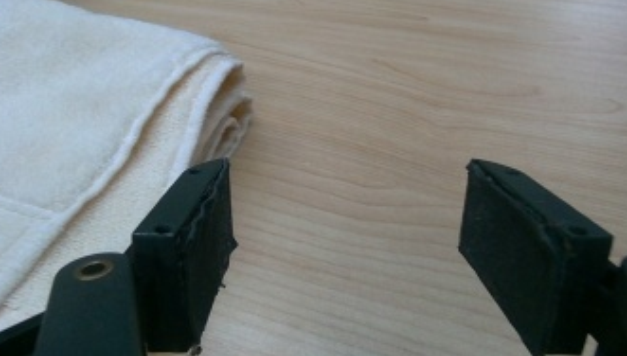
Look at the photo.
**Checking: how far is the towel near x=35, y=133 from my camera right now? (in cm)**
It's about 16.5 centimetres away.

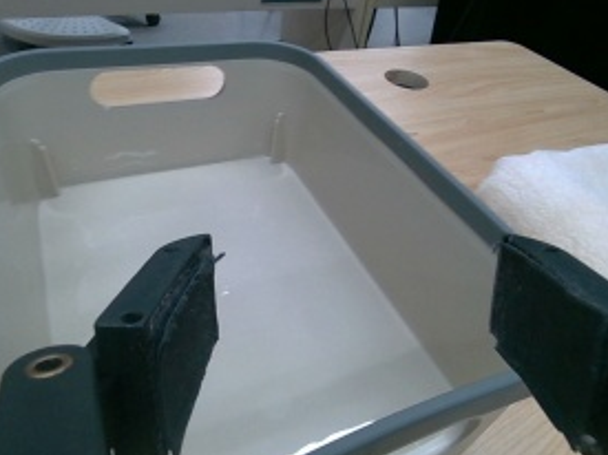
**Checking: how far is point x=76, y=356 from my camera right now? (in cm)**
It's about 6.6 centimetres away.

